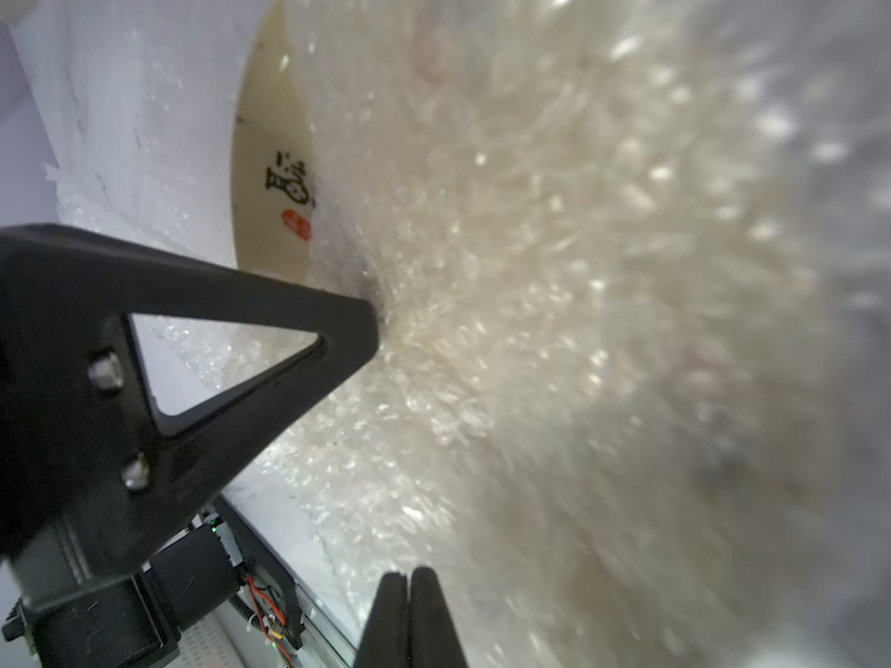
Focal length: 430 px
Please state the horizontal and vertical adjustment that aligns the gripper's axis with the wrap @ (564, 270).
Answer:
right by 2.9 cm; up by 6.5 cm
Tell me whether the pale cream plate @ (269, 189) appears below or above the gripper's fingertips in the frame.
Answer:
above
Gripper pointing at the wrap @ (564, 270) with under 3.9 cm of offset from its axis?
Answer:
no
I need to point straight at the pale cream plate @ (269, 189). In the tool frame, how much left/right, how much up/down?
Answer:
left by 4.2 cm; up by 6.9 cm
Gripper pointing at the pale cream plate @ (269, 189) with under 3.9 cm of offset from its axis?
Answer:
no
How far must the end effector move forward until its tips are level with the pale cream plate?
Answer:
7.7 cm
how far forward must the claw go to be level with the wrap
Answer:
1.5 cm
